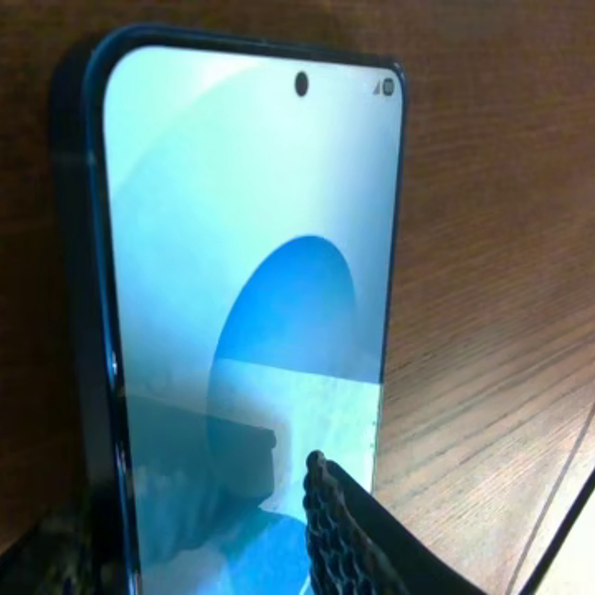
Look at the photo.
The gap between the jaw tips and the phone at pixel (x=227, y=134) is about 60 mm.
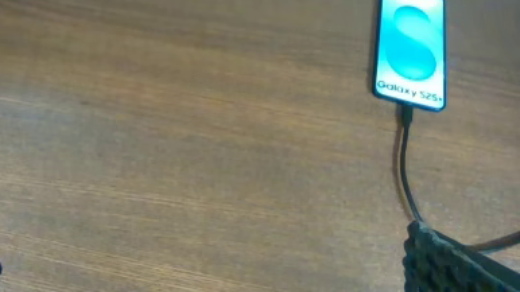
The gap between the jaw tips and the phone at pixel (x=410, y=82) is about 426 mm.
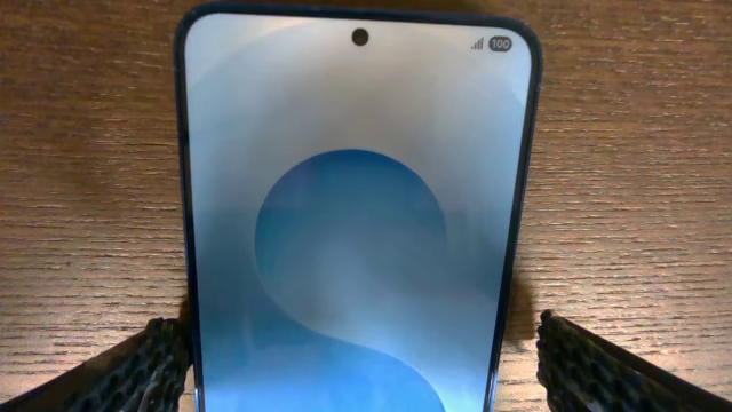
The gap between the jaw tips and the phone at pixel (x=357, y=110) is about 57 mm.
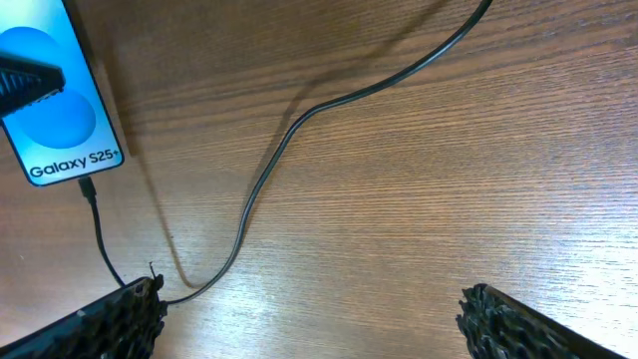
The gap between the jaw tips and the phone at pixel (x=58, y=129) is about 302 mm.
